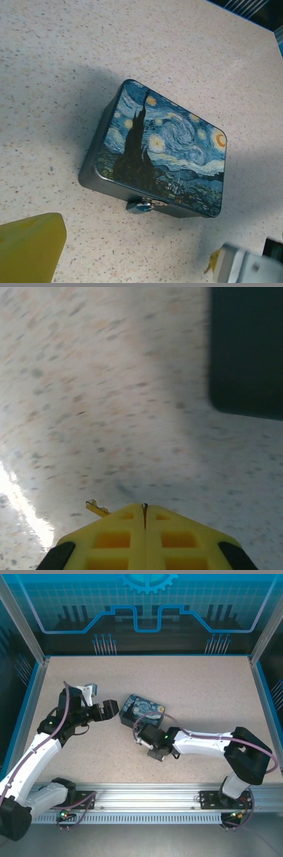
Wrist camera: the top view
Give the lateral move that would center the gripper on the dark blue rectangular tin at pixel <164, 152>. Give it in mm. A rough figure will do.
left: 11 mm
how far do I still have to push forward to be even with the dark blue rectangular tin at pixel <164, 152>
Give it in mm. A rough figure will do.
170 mm
